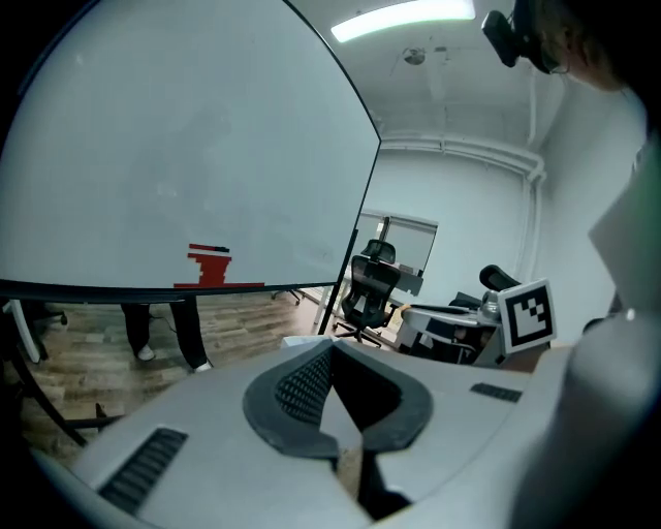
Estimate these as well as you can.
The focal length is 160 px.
<question>Out of the spot at (281,265) and the spot at (415,273), which is closer in? Return JSON.</question>
<answer>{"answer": "spot at (281,265)"}</answer>
<question>Out of the spot at (355,324) and the spot at (218,268), which is closer in? Return JSON.</question>
<answer>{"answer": "spot at (218,268)"}</answer>
<question>Out of the spot at (311,197) and the spot at (211,336), which is closer in? Return JSON.</question>
<answer>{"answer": "spot at (311,197)"}</answer>
<question>Range to the spot at (263,258) in centimetres? Return JSON.</question>
<answer>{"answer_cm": 43.6}</answer>
